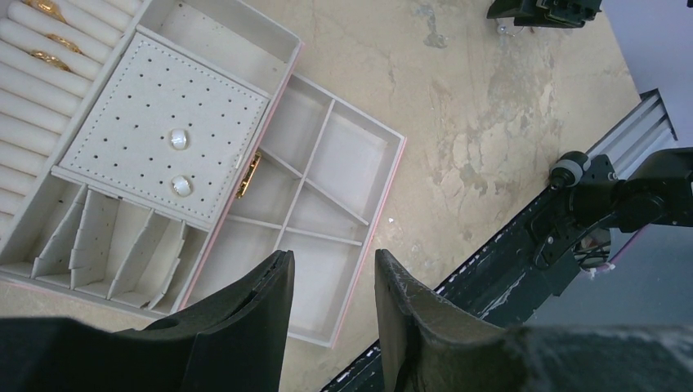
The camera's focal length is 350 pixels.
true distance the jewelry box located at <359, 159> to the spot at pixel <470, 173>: 0.153 meters
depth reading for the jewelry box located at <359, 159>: 0.368 meters
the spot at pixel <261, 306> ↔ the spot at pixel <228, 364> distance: 0.024 meters
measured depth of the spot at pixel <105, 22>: 0.232 meters
